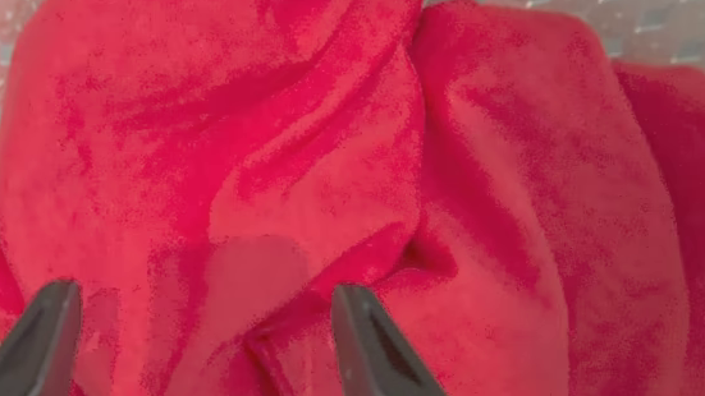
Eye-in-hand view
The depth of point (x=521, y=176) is 0.160 meters.
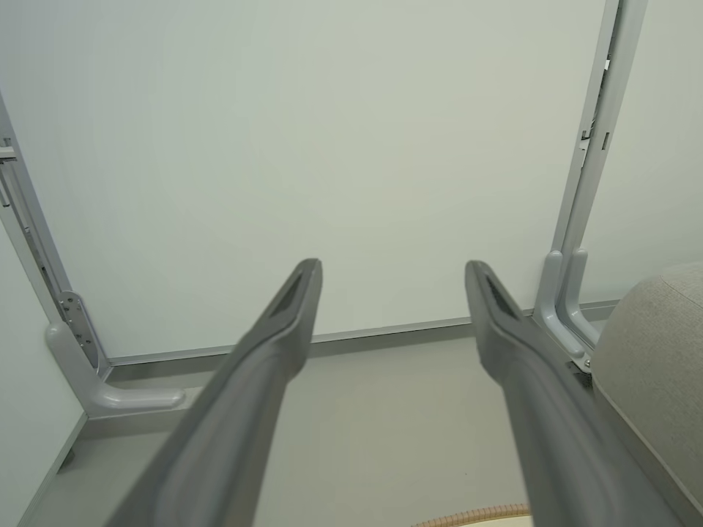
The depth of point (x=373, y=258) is 0.713 meters.
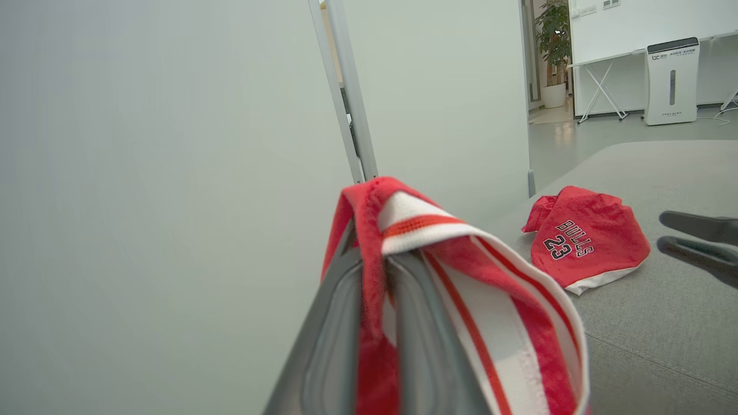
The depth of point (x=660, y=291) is 0.362 meters.
